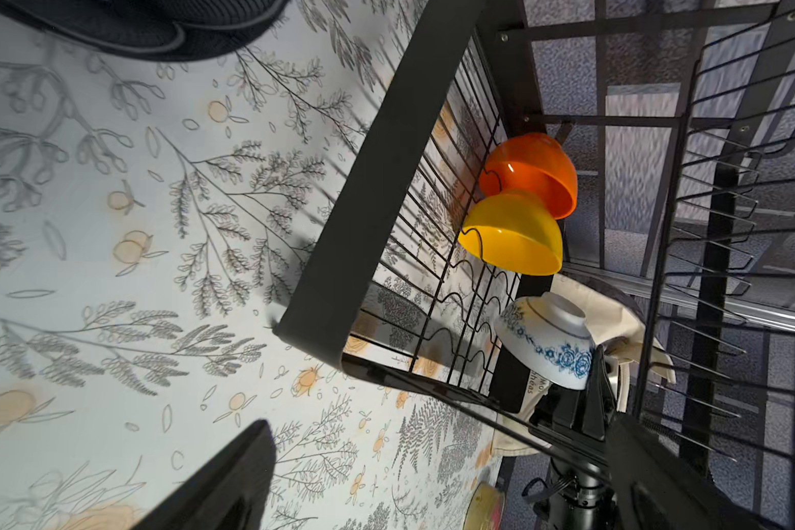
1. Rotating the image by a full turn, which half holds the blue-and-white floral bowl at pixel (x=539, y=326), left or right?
right
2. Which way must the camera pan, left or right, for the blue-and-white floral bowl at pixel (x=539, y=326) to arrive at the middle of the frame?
right
